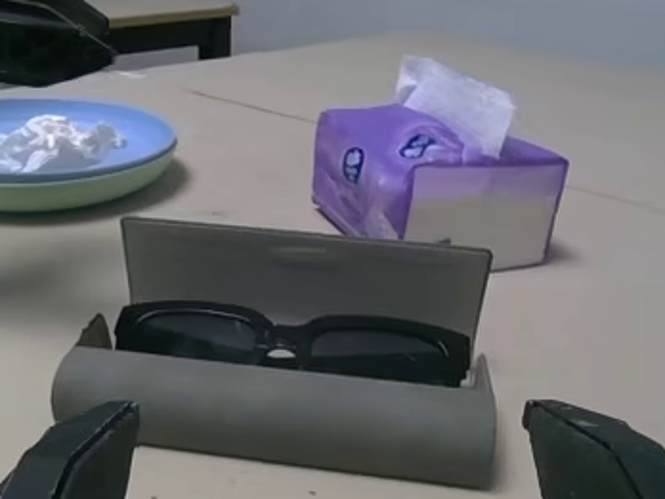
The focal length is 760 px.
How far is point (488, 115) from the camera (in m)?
0.383
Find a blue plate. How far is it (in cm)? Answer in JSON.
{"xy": [144, 130], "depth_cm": 56.1}
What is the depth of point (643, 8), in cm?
137.7
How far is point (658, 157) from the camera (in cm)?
63.8
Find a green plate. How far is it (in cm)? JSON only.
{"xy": [67, 194], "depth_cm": 45.2}
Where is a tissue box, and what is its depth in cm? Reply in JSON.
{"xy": [383, 182], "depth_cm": 38.8}
